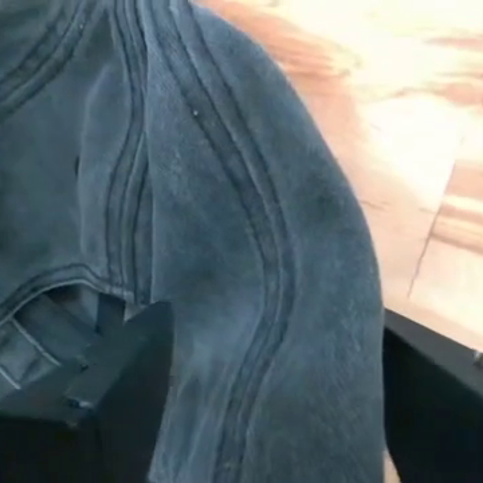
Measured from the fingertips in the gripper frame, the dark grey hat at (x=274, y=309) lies 0.1 cm to the right, 0.2 cm up and 0.0 cm back.
